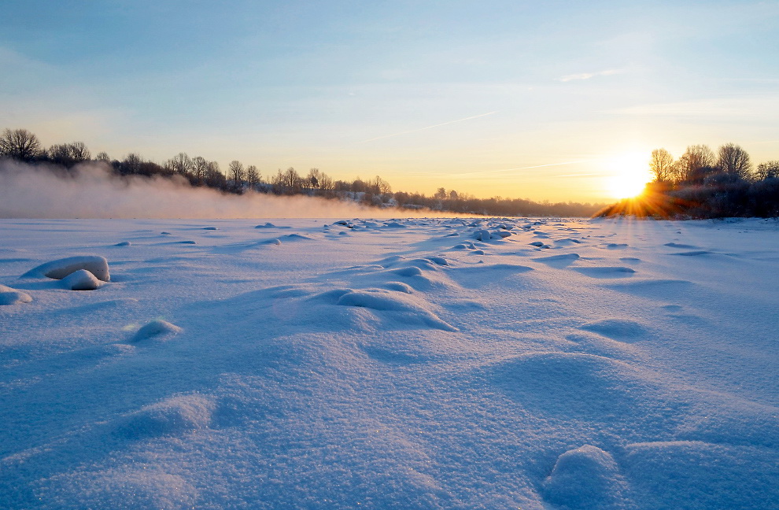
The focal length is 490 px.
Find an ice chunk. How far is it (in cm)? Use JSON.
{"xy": [71, 267], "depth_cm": 455.5}
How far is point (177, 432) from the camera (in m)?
2.193
